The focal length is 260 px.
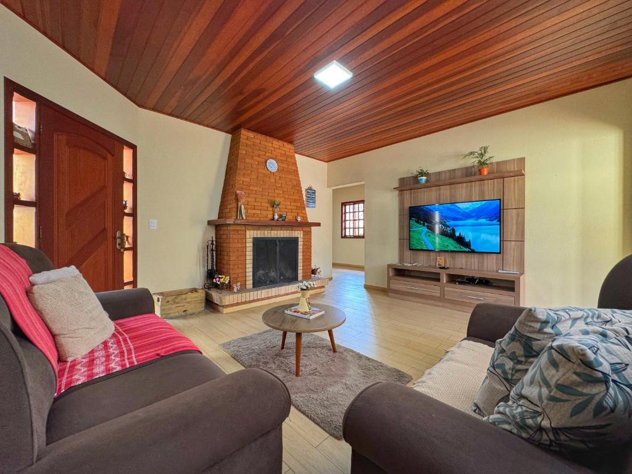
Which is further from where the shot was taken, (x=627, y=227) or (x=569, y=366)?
(x=627, y=227)

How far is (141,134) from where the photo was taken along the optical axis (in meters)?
3.23

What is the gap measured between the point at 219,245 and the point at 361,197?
15.6 ft

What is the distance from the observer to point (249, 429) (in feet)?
2.41

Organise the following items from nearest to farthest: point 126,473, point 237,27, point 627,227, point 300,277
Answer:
point 126,473 → point 237,27 → point 627,227 → point 300,277

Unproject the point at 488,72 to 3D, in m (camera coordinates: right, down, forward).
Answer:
(1.65, -1.57, 2.51)

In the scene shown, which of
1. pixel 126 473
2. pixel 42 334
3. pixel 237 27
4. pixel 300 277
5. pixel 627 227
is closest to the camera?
pixel 126 473

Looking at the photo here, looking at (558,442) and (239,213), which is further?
(239,213)

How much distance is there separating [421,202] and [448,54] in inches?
88.9

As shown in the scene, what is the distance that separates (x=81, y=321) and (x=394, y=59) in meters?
2.87

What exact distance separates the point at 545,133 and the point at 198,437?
432 centimetres

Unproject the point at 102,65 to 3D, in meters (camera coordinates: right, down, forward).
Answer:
(-1.96, -1.57, 2.40)

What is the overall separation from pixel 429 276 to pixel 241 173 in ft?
10.8

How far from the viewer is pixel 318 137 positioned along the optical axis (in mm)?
4301

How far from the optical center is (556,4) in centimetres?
175

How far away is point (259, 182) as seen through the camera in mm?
4121

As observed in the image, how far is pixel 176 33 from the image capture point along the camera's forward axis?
201 cm

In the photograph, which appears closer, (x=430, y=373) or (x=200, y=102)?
(x=430, y=373)

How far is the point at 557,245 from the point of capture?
3.09 metres

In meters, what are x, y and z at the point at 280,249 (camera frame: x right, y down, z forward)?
(-0.58, 0.21, 4.27)

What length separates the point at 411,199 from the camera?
430 cm

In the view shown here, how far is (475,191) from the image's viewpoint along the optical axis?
12.0 feet

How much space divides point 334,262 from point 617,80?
6575 millimetres
